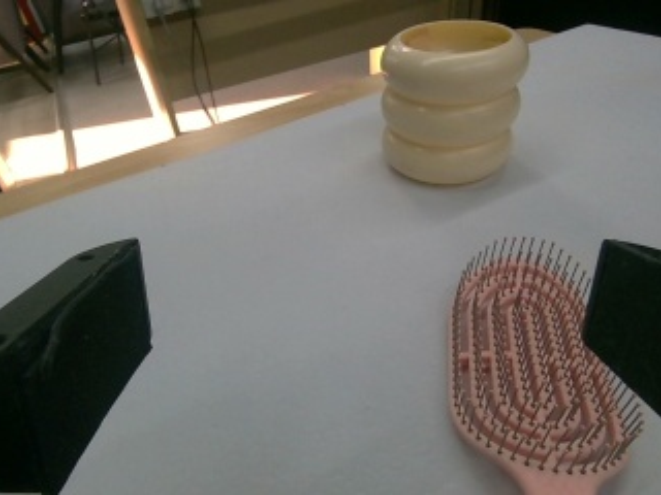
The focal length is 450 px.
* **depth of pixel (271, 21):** 1479 mm
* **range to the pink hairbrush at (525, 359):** 220 mm
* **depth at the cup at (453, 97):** 304 mm
